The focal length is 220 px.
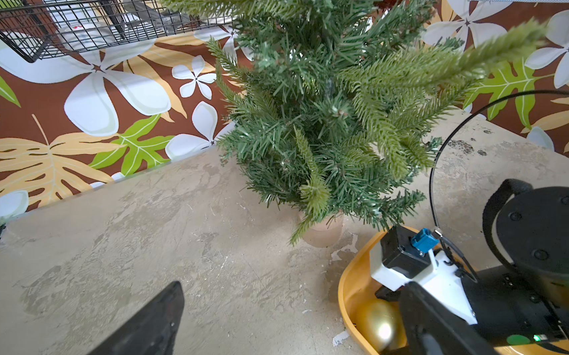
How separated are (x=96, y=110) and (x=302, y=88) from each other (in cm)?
51.6

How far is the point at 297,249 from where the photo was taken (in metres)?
0.384

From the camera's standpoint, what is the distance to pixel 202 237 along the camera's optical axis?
1.368 ft

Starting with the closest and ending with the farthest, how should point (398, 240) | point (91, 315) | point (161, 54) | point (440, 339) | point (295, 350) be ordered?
1. point (440, 339)
2. point (398, 240)
3. point (295, 350)
4. point (91, 315)
5. point (161, 54)

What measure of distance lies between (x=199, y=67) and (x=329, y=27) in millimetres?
435

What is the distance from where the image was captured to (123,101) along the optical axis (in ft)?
1.596

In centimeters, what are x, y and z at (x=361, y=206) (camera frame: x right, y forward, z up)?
(6.7, 19.4, -2.4)

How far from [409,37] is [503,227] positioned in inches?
5.81

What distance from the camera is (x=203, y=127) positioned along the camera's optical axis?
602 mm

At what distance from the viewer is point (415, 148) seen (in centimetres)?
20.1

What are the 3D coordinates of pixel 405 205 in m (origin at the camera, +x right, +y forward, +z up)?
(0.110, 0.200, -0.023)

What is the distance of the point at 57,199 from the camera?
54.2 cm

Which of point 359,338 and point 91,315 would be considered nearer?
point 359,338

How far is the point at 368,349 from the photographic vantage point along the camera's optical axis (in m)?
0.232

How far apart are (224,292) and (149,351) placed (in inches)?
11.52

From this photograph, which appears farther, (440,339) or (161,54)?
(161,54)

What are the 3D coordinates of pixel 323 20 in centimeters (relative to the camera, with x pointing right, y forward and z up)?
(2.9, 16.1, 11.0)

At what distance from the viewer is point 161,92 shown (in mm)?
510

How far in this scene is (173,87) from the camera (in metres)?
0.514

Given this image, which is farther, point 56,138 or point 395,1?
point 56,138

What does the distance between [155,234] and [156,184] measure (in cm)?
13.5

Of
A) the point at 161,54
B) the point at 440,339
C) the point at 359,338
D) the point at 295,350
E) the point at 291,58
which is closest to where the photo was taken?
the point at 440,339

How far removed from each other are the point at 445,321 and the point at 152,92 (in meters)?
0.592
